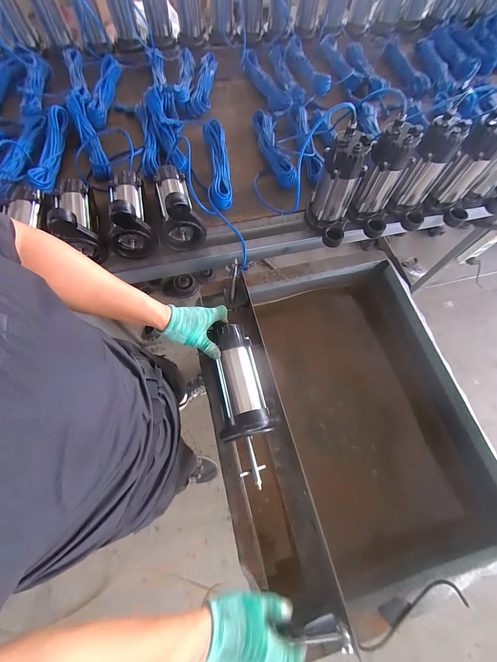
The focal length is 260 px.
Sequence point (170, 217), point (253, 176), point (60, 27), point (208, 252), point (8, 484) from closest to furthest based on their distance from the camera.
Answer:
1. point (8, 484)
2. point (170, 217)
3. point (208, 252)
4. point (253, 176)
5. point (60, 27)

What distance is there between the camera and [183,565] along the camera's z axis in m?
1.063

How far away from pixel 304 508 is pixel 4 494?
0.511 m

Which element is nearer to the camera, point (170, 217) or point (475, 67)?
point (170, 217)

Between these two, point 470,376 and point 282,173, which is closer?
point 282,173

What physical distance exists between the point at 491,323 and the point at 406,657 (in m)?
1.620

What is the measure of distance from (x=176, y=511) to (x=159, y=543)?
125mm

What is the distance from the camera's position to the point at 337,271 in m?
0.748

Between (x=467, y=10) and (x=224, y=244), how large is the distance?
1.683 m

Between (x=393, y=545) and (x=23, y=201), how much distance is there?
1239 millimetres

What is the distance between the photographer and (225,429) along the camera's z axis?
490mm

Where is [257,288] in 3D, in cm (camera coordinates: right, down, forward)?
(2.4, -11.7, 71.7)

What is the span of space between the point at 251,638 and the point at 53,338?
45.9 cm

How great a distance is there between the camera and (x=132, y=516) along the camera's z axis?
408mm

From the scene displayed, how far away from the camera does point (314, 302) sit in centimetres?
85.3

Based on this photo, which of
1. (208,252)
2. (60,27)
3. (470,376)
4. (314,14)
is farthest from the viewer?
(470,376)

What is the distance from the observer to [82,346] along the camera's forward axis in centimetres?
28.8

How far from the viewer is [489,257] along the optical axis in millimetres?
1563

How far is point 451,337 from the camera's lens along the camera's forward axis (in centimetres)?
148.4

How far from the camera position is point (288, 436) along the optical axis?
0.596 metres

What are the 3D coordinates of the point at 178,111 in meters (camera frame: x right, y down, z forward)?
(-0.253, -0.794, 0.946)

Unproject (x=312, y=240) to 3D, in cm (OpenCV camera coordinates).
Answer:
(18.8, -26.9, 77.4)

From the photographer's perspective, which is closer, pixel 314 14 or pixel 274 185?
pixel 274 185
